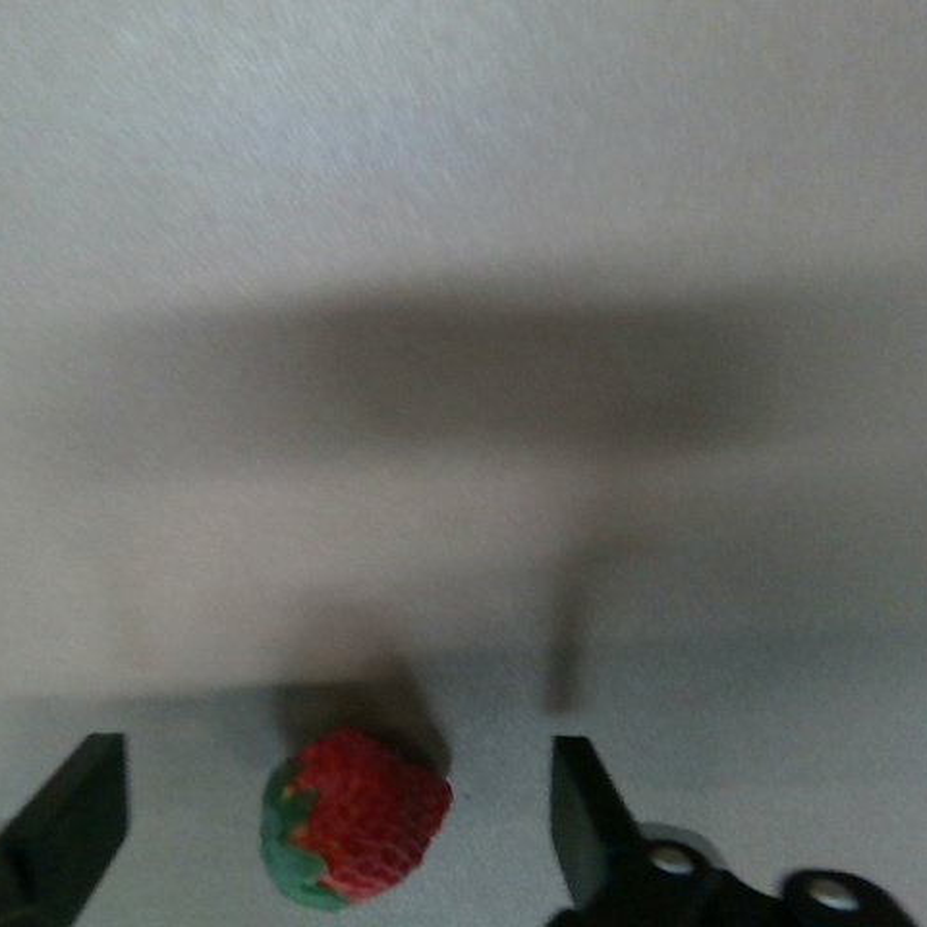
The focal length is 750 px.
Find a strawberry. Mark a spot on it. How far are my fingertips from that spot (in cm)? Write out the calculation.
Where the fingertips would meet: pixel (339, 754), depth ≈ 16.4 cm
Strawberry: pixel (352, 812), depth ≈ 13.6 cm
Ahead = object depth - fingertip depth = 13.6 - 16.4 = -2.8 cm
Right of the fingertips ≈ 0.4 cm
Down from the fingertips ≈ 0.0 cm
Total distance = √(ahead² + right² + down²) = √((-2.8)² + 0.4² + 0.0²) = 2.8 cm
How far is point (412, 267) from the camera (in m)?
0.121
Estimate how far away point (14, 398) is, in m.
0.134
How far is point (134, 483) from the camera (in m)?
0.137
